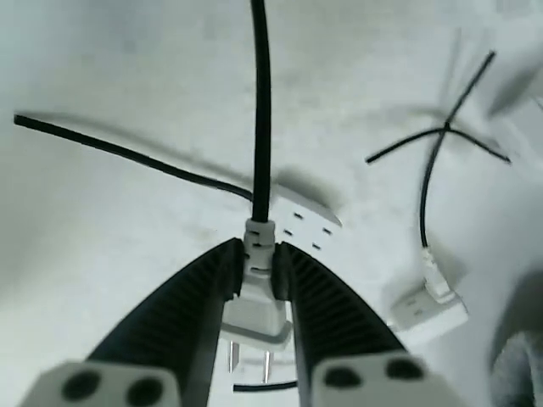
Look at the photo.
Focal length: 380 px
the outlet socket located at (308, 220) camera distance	24.5 centimeters
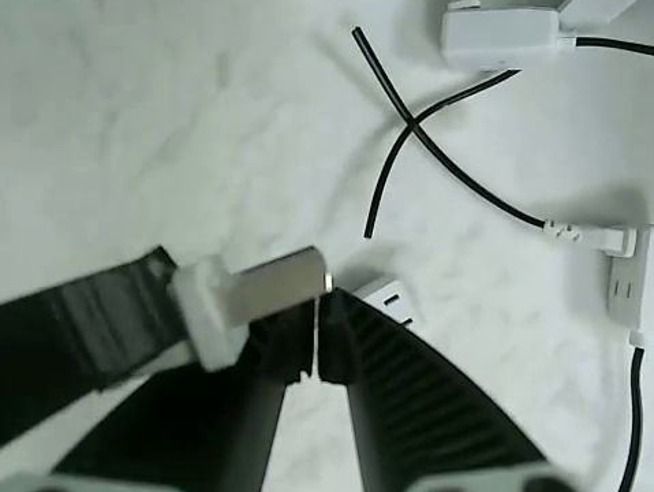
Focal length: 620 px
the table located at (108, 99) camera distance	28.2 centimeters
